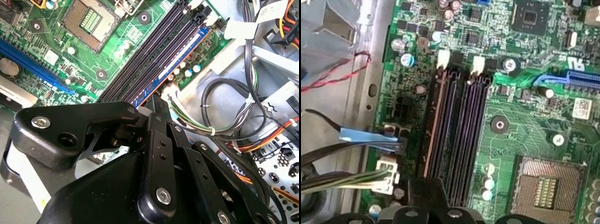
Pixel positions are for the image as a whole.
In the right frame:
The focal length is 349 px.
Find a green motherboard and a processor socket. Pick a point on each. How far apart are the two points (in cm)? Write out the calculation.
Green motherboard: at (542, 95), depth ≈ 22.2 cm
Processor socket: at (547, 188), depth ≈ 22.5 cm
Gap in the image plane ≈ 6.1 cm
Depth gap = 22.5 - 22.2 = 0.3 cm
Distance = sqrt(gap in the image plane^2 + depth gap^2) = sqrt(6.1^2 + 0.3^2) = 6.1 cm
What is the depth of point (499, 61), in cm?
22.3
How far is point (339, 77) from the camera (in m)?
0.235
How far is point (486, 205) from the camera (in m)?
0.226
